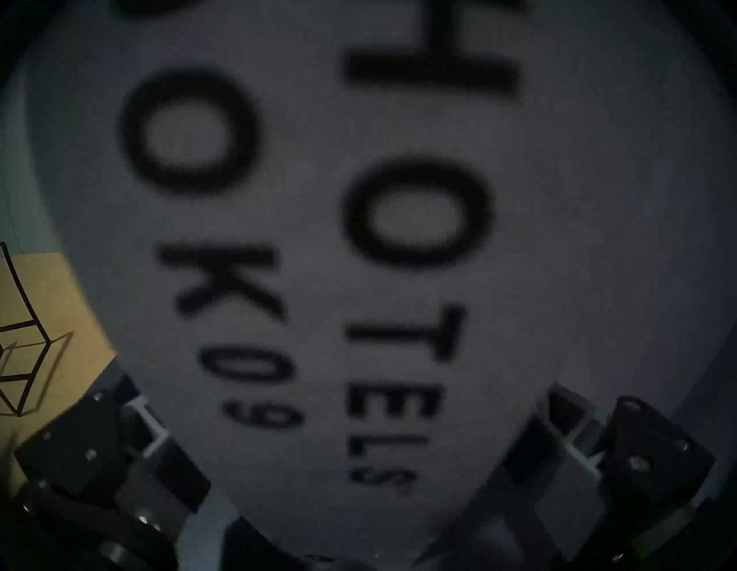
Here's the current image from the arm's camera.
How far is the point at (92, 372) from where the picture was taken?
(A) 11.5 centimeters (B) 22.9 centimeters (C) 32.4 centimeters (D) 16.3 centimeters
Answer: (B)
